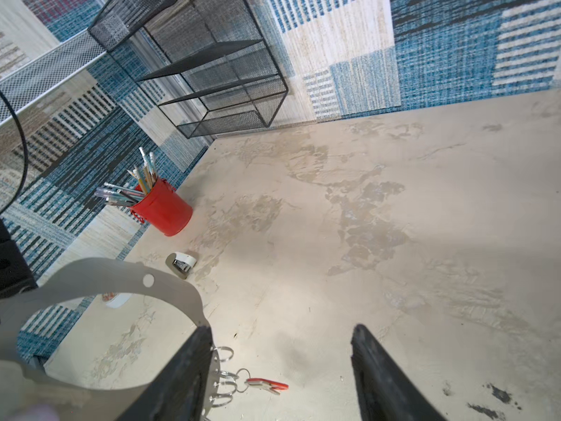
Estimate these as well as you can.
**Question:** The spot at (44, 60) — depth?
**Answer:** About 0.505 m.

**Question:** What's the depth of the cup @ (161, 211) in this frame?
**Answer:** About 0.544 m.

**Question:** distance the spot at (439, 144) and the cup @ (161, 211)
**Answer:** About 0.565 m.

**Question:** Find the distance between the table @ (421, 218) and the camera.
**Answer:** About 0.326 m.

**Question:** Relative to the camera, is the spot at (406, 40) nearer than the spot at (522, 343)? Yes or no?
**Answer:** No.

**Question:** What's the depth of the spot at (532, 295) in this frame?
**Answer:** About 0.231 m.

